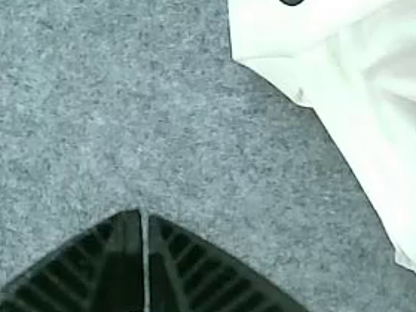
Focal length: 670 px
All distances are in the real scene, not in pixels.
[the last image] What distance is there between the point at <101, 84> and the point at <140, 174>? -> Approx. 4.6 cm
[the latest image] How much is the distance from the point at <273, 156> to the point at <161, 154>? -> Approx. 5.1 cm
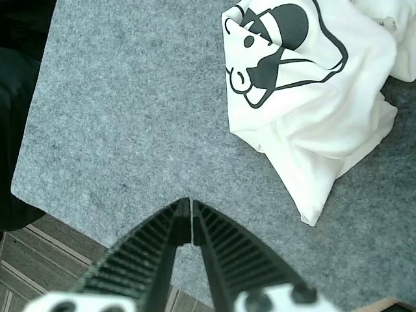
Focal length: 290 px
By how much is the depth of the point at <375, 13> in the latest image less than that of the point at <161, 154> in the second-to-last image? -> 8.6 cm
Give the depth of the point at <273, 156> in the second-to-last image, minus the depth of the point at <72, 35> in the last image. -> -6.0 cm
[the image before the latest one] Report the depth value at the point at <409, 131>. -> Approx. 24.4 cm
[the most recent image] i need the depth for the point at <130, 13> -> Approx. 31.8 cm
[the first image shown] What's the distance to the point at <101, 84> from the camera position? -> Approx. 30.6 cm
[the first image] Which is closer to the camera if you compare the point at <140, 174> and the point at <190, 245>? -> The point at <190, 245>
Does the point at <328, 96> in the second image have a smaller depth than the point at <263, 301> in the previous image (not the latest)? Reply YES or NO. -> NO
